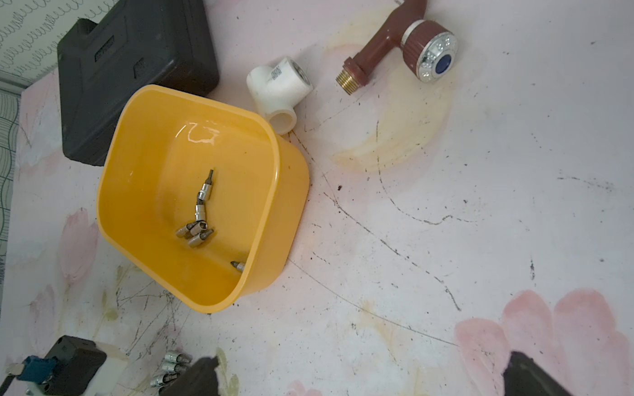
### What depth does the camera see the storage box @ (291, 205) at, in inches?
Around 10.7 inches

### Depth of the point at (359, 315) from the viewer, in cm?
Around 26.2 centimetres

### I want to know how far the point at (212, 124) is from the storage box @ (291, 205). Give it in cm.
Around 17.4 centimetres

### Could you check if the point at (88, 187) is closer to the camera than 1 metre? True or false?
True

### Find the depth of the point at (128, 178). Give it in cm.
Around 39.6 centimetres

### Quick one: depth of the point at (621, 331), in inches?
Around 6.5 inches

